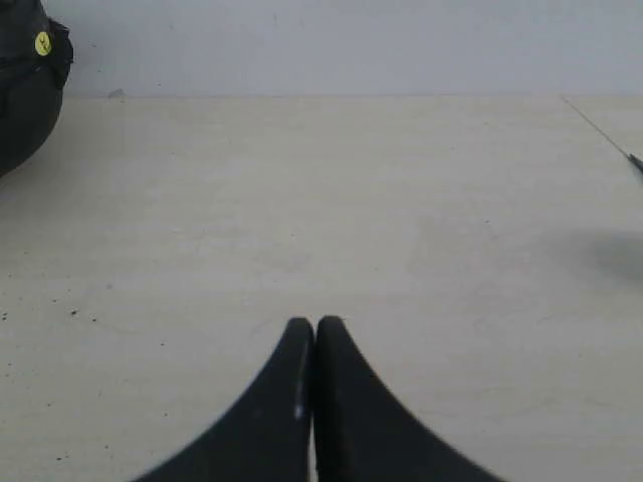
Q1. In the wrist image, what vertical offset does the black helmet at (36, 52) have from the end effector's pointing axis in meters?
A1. The black helmet at (36, 52) is 0.057 m up.

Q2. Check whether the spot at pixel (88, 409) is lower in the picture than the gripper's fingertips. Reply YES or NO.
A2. YES.

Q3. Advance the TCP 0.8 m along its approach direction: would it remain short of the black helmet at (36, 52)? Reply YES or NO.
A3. NO

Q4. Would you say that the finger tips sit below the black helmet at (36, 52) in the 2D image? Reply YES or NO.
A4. YES.

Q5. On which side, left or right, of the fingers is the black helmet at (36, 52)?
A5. From what I can see, left.

